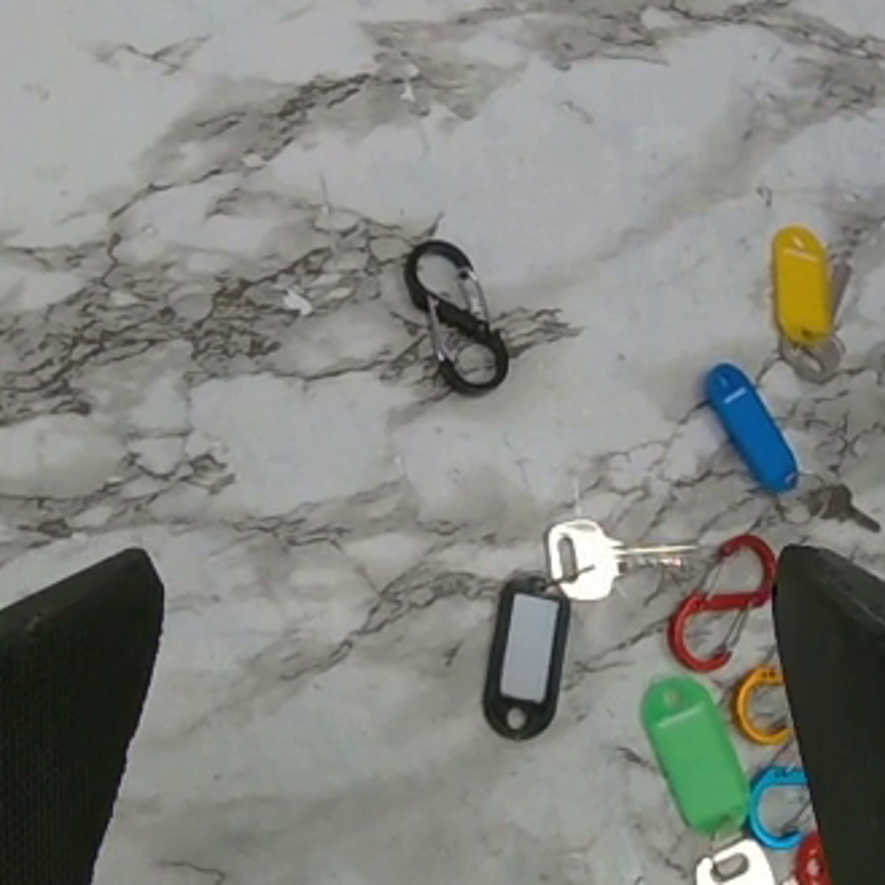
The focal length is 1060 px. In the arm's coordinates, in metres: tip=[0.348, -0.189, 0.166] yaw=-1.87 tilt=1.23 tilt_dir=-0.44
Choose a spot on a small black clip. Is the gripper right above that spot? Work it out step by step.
Small black clip: at (455, 316)
Going straight down, the gripper lands at: (283, 682)
Gap right in the picture ≈ 0.044 m
Gap up in the picture ≈ 0.111 m
Picture right, in the arm's axes = (cos(yaw), sin(yaw)) = (cos(-1.87), sin(-1.87)) = (-0.295, -0.956)
Picture up, in the arm's axes = (-sin(yaw), cos(yaw)) = (0.956, -0.295)
Move = gap right × picture right + gap up × picture up = 0.044 × (-0.295, -0.956) + 0.111 × (0.956, -0.295) = (0.093, -0.075) m
New position = tip + move = (0.348, -0.189) + (0.093, -0.075) = (0.441, -0.264) m
Distance to move = √(0.093² + (-0.075)²) = 0.119 m
Lined up (within 0.02 m)? 0.119 ≥ 0.02, so no
